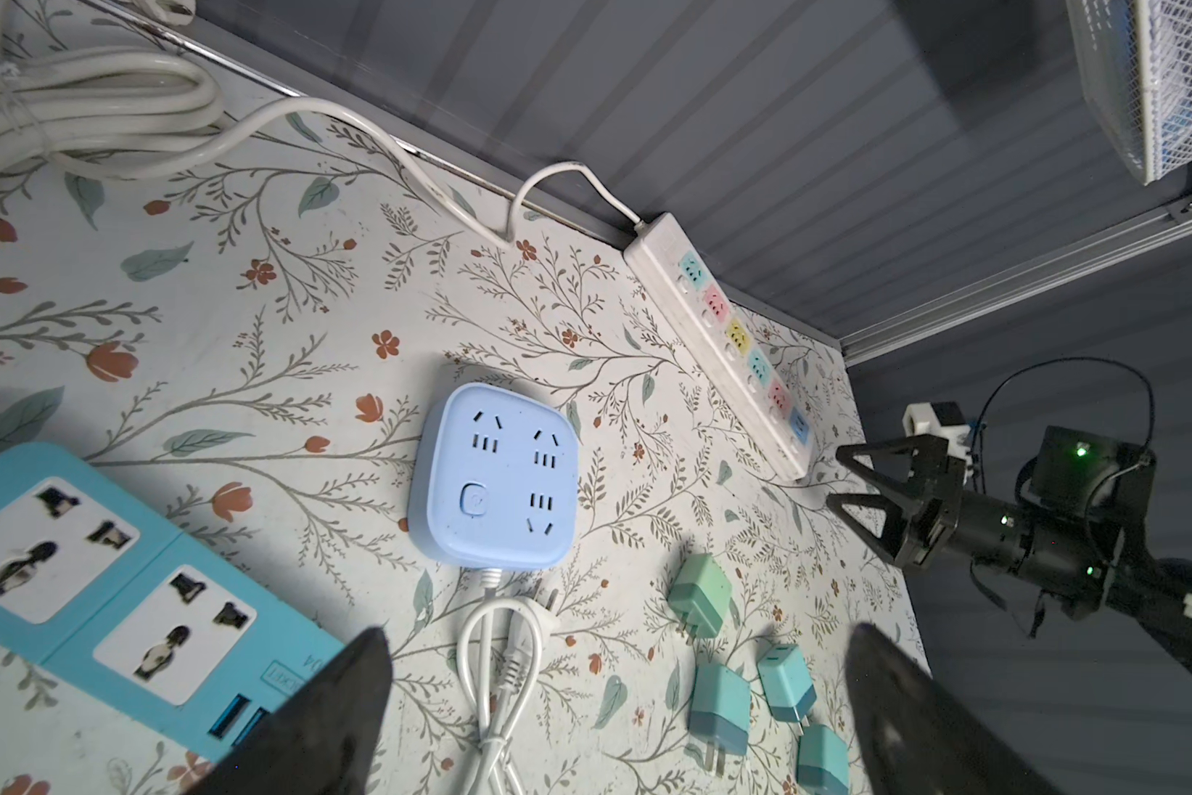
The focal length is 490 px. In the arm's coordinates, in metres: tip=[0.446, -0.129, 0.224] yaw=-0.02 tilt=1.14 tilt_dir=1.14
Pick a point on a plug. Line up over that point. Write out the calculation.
Plug: pixel (701, 593)
Spot straight below the gripper: (328, 671)
Error right in the image ≈ 0.241 m
Error up in the image ≈ 0.046 m
Image right, in the arm's axes = (cos(yaw), sin(yaw)) = (cos(-0.02), sin(-0.02)) = (1.000, -0.020)
Image up, in the arm's axes = (-sin(yaw), cos(yaw)) = (0.020, 1.000)
Move = error right * image right + error up * image up = 0.241 * (1.000, -0.020) + 0.046 * (0.020, 1.000) = (0.242, 0.041) m
Goal = tip + move = (0.446, -0.129) + (0.242, 0.041) = (0.688, -0.088) m
Length of the move = sqrt(0.242^2 + 0.041^2) = 0.245 m
Already lined up (within 0.02 m)? 0.245 >= 0.02, so no
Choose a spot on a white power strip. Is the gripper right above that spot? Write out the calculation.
White power strip: pixel (662, 257)
Spot straight below the gripper: (328, 671)
Error right in the image ≈ 0.206 m
Error up in the image ≈ 0.331 m
Image right, in the arm's axes = (cos(yaw), sin(yaw)) = (cos(-0.02), sin(-0.02)) = (1.000, -0.020)
Image up, in the arm's axes = (-sin(yaw), cos(yaw)) = (0.020, 1.000)
Move = error right * image right + error up * image up = 0.206 * (1.000, -0.020) + 0.331 * (0.020, 1.000) = (0.213, 0.327) m
Goal = tip + move = (0.446, -0.129) + (0.213, 0.327) = (0.659, 0.198) m
Length of the move = sqrt(0.213^2 + 0.327^2) = 0.390 m
Lined up (within 0.02 m)? 0.390 >= 0.02, so no
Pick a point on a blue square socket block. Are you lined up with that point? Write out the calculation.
Blue square socket block: pixel (493, 493)
Spot straight below the gripper: (328, 671)
Error right in the image ≈ 0.057 m
Error up in the image ≈ 0.082 m
Image right, in the arm's axes = (cos(yaw), sin(yaw)) = (cos(-0.02), sin(-0.02)) = (1.000, -0.020)
Image up, in the arm's axes = (-sin(yaw), cos(yaw)) = (0.020, 1.000)
Move = error right * image right + error up * image up = 0.057 * (1.000, -0.020) + 0.082 * (0.020, 1.000) = (0.059, 0.081) m
Goal = tip + move = (0.446, -0.129) + (0.059, 0.081) = (0.505, -0.048) m
Length of the move = sqrt(0.059^2 + 0.081^2) = 0.100 m
Lined up (within 0.02 m)? 0.100 >= 0.02, so no
